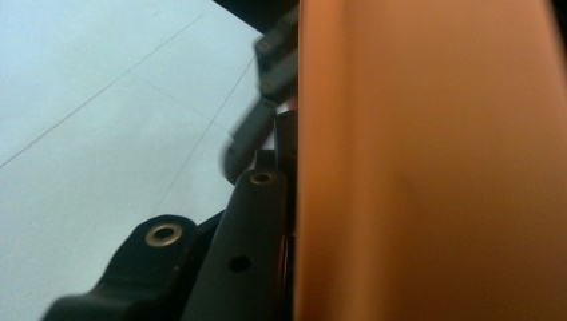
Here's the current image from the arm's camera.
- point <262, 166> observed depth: 100mm
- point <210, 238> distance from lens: 70mm
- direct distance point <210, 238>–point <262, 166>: 36mm
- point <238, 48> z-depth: 414mm
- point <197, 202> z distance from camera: 237mm
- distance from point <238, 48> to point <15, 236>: 334mm
